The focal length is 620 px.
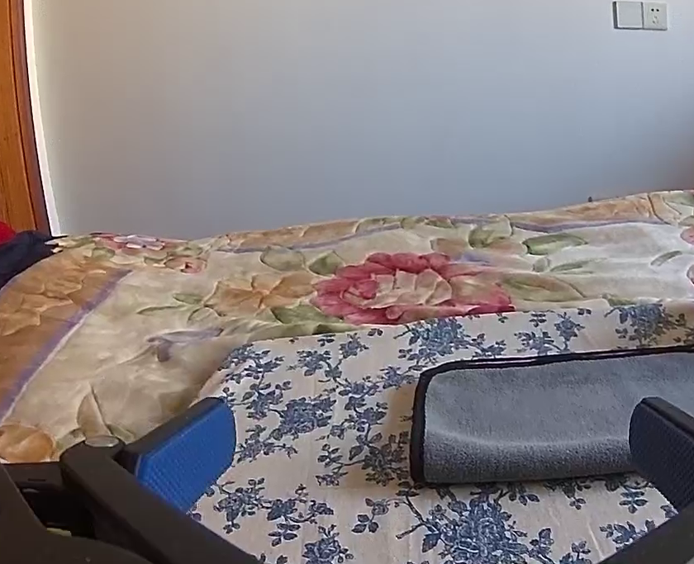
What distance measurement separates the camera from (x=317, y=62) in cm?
172.6

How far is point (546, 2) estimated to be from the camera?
1.586 meters

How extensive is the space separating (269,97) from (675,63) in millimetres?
1237

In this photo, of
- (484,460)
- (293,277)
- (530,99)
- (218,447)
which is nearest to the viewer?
(218,447)

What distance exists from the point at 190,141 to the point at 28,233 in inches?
35.96

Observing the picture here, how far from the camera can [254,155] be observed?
6.034 feet

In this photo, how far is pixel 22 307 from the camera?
75.8cm

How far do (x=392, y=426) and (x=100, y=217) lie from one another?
1.750 meters

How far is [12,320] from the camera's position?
71.9 cm

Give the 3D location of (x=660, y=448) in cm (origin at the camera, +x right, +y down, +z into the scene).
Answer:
(6.5, 3.6, 11.5)

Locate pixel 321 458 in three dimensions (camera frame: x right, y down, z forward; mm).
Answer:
(-21, 133, 454)

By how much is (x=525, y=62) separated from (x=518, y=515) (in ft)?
5.145

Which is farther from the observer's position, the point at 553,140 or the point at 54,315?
the point at 553,140

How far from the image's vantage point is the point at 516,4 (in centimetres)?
160.2

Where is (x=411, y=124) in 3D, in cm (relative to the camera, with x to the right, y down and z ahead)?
(18.4, -46.1, 175.6)

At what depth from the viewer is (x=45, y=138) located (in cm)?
188.6

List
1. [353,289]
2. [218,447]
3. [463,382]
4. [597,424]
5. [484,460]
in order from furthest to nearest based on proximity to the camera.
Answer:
[353,289]
[463,382]
[597,424]
[484,460]
[218,447]

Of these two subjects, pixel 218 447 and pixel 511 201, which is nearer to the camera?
pixel 218 447

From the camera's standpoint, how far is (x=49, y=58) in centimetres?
179.1

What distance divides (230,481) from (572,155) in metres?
1.586

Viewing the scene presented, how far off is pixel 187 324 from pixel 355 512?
46.8cm

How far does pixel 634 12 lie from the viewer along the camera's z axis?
1557 millimetres

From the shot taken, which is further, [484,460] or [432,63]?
[432,63]
